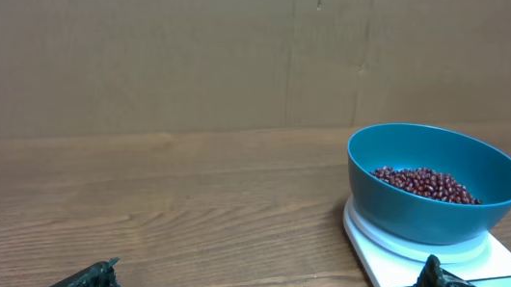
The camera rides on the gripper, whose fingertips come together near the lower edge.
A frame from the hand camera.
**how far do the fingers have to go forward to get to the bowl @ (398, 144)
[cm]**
29.6 centimeters

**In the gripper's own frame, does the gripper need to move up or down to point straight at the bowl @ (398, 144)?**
down

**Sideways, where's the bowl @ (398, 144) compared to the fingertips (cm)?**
15.9 centimeters to the right

